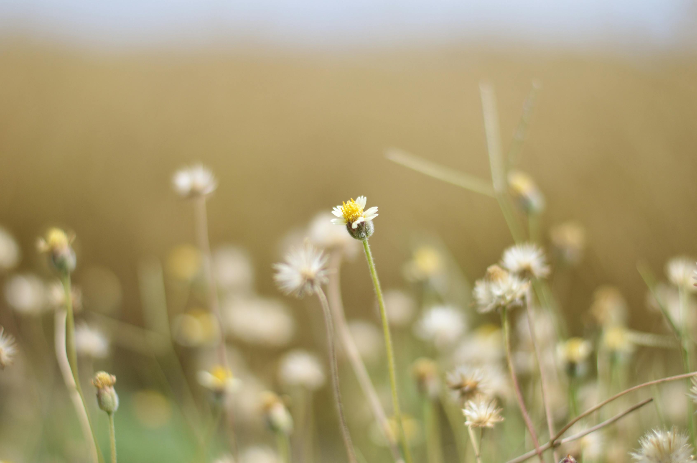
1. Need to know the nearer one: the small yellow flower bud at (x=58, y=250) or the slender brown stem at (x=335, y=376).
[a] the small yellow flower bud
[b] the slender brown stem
[b]
